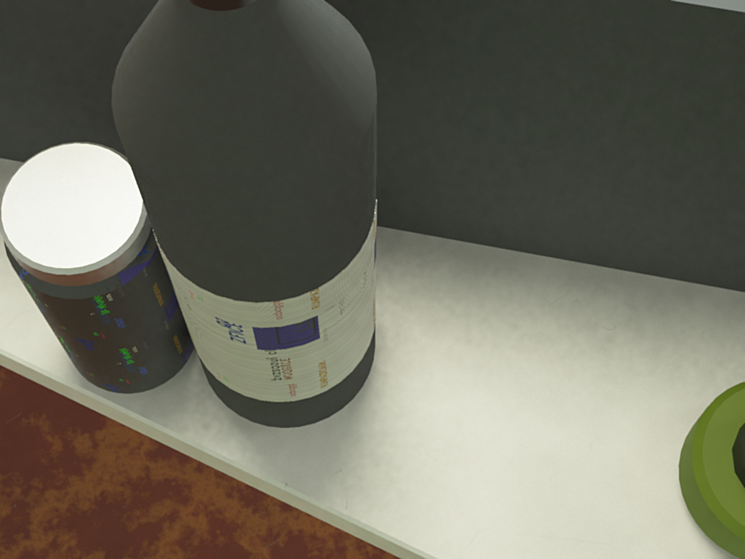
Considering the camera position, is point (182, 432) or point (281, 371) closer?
point (281, 371)

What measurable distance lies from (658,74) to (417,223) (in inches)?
7.34

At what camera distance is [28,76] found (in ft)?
1.914

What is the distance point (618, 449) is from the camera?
1.975ft

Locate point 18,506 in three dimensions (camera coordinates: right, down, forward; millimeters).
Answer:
(-390, 250, 1367)

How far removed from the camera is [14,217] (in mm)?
494

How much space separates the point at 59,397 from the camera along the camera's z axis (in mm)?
1419

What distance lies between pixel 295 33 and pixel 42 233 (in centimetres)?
17.1

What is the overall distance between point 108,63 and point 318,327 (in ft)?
0.532

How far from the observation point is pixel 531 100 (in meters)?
0.518

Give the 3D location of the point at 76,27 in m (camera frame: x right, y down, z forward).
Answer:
(-0.128, -0.109, 0.537)

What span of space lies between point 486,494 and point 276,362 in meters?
0.136

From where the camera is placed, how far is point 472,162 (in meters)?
0.573

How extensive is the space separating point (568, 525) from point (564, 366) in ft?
0.262

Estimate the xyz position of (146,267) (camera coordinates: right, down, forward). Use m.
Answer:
(-0.093, -0.005, 0.510)

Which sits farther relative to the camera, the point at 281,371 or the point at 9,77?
the point at 9,77

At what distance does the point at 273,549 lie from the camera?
1.348 metres

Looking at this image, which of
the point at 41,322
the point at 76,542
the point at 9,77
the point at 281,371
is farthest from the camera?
the point at 76,542

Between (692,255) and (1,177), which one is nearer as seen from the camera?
(692,255)

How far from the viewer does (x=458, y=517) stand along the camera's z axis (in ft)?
1.930

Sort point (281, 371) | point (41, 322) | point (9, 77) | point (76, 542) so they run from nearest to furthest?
point (281, 371) → point (9, 77) → point (41, 322) → point (76, 542)

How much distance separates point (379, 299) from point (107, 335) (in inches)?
6.02

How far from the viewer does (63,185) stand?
500mm
